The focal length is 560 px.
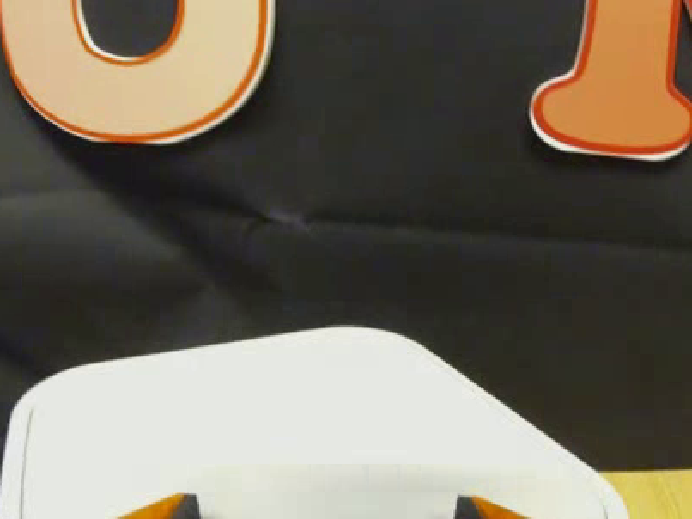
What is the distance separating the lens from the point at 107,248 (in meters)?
0.52

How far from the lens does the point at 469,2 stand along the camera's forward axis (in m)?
0.38

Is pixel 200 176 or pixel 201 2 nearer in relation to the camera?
pixel 201 2

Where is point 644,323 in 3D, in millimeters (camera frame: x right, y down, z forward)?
(281, 67, 459)

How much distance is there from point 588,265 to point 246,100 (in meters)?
0.33

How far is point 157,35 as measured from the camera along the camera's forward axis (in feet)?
1.41

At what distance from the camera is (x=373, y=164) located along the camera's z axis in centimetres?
44.6

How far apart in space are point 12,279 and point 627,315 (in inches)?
25.50

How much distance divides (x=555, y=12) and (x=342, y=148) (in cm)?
21.6

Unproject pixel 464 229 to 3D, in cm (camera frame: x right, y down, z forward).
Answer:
(10.0, -2.9, 45.3)

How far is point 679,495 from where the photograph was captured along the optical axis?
1.476 ft

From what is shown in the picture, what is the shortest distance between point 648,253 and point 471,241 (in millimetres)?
161

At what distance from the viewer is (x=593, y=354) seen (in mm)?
483

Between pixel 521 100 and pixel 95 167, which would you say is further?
pixel 95 167

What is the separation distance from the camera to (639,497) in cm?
46.1

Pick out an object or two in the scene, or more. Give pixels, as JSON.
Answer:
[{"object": "white desktop bin", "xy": [306, 499]}]

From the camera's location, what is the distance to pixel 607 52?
36.3 centimetres
